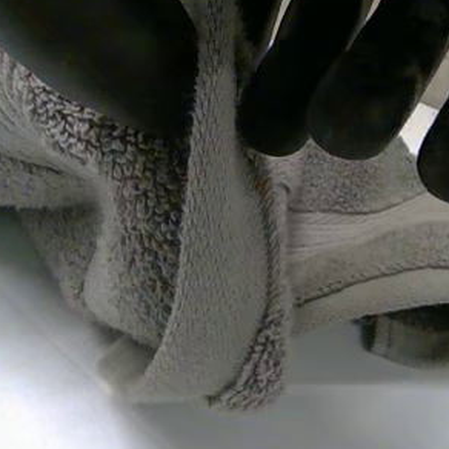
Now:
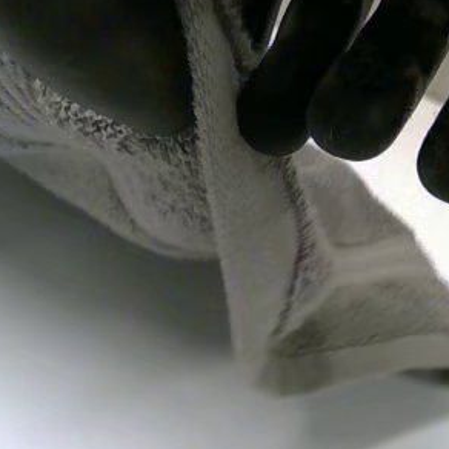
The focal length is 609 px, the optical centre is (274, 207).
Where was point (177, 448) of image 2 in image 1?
out of view
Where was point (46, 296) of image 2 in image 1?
out of view
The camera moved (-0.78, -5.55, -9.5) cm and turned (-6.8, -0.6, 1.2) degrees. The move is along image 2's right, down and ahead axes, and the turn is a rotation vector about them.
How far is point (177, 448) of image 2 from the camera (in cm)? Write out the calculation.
Same point in image 1: out of view, so can't triangulate
Depth by eye ≈ 26.6 cm
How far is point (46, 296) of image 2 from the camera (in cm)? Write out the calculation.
Same point in image 1: out of view, so can't triangulate
Depth by eye ≈ 31.7 cm
